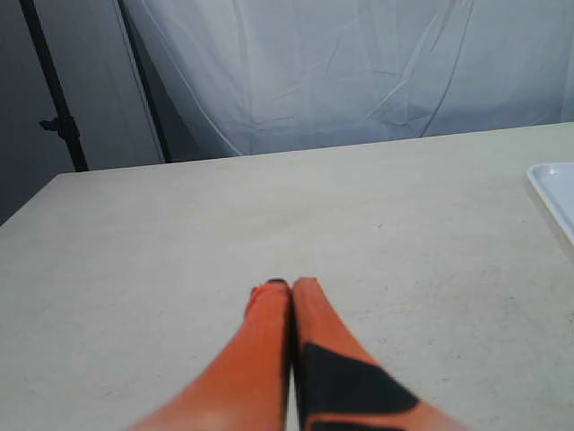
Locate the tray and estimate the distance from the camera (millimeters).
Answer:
[556, 190], 524 millimeters

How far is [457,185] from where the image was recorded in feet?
1.87

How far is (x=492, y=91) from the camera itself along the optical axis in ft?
2.48

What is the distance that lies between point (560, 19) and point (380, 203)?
1.474ft

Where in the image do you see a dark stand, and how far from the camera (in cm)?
(59, 108), 74.5 cm

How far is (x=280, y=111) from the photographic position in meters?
0.78

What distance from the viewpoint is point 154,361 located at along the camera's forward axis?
368 millimetres

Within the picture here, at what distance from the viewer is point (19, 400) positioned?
0.35 meters

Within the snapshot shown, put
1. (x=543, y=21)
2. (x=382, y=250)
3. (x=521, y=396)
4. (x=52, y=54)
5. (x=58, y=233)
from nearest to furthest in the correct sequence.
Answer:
(x=521, y=396)
(x=382, y=250)
(x=58, y=233)
(x=543, y=21)
(x=52, y=54)

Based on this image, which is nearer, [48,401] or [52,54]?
[48,401]

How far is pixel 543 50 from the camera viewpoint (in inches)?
28.48

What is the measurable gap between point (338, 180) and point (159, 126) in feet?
1.28

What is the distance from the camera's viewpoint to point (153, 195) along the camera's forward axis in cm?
64.1

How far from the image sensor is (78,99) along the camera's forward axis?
34.74 inches

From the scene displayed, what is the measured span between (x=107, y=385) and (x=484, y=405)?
280 mm

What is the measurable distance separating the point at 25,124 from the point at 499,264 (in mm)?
973

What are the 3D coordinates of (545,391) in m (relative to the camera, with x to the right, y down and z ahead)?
(0.180, 0.135, 0.307)

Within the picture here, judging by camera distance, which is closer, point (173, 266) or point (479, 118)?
point (173, 266)

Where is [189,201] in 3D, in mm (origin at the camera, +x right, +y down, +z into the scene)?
(-133, 8, 613)
